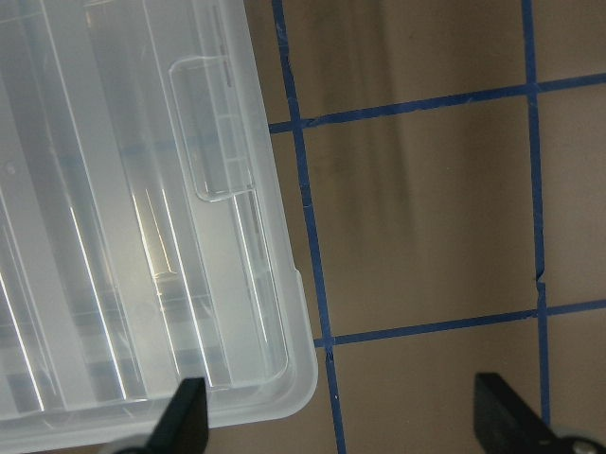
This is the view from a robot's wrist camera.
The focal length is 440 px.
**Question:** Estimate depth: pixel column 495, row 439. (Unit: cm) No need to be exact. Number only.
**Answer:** 13

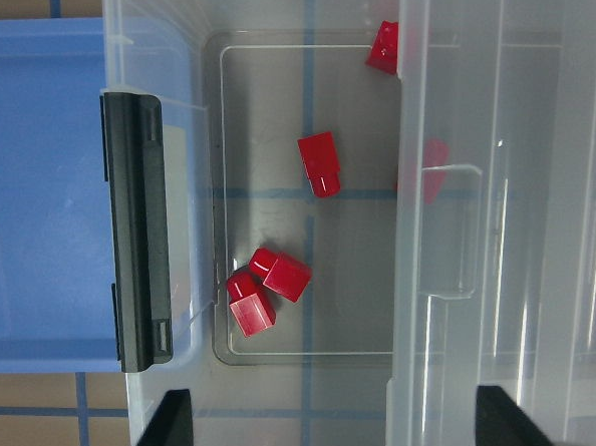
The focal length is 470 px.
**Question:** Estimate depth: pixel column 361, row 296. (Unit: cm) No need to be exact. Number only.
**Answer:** 47

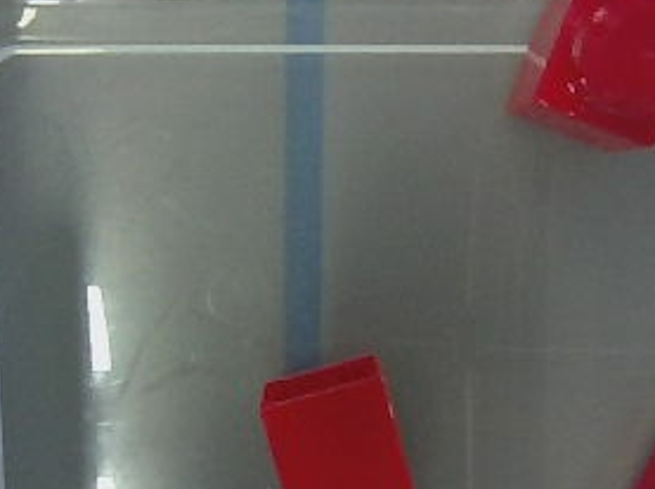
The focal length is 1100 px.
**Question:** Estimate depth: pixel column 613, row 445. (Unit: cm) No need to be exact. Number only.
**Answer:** 30

